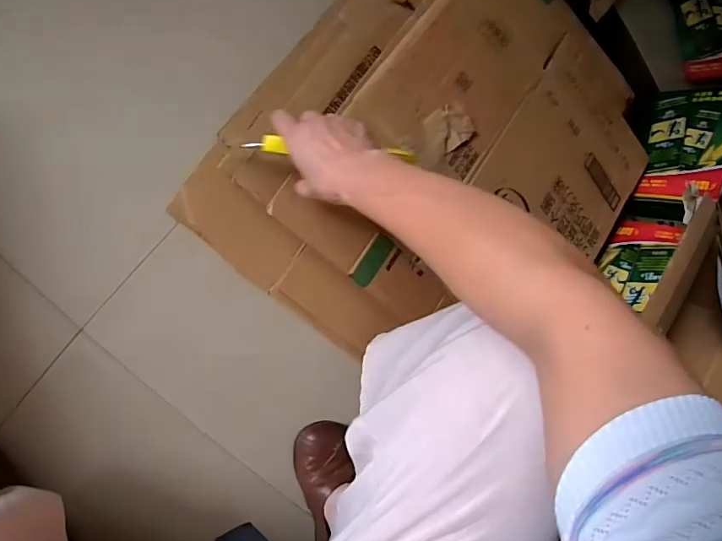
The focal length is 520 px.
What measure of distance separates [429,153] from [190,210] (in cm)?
26.8

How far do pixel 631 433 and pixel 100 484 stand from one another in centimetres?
54.1

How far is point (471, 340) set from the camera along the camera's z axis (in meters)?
0.341

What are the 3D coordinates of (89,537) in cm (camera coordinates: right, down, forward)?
(-30.2, 30.9, 48.2)

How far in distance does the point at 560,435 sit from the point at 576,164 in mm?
553

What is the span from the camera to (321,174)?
1.375ft

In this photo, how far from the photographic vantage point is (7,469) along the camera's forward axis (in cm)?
44.9

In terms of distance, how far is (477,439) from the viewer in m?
0.319

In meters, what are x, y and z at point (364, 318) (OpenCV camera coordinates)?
(0.005, 0.053, 0.586)

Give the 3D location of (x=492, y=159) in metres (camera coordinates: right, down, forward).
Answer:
(0.164, -0.136, 0.616)

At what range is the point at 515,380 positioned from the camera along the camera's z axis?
12.57 inches

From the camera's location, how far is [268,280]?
0.558 m

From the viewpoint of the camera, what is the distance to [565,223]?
682mm

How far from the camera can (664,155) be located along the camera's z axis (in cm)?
72.9

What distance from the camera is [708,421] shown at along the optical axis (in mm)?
166

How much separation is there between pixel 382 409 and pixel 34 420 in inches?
15.17
